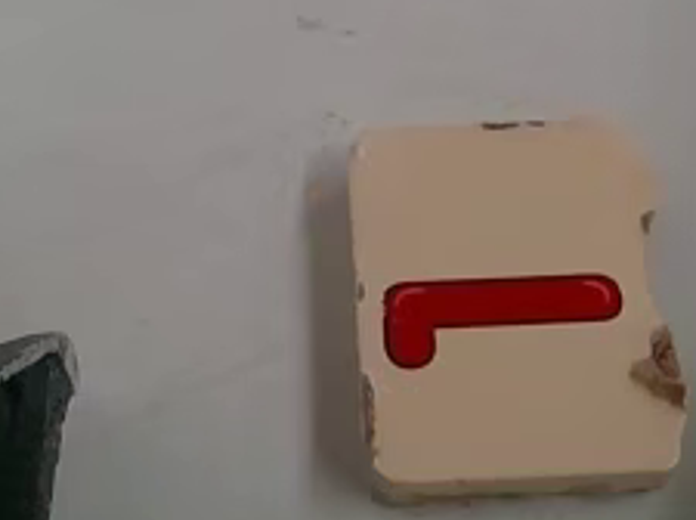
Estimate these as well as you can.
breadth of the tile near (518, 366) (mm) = 25
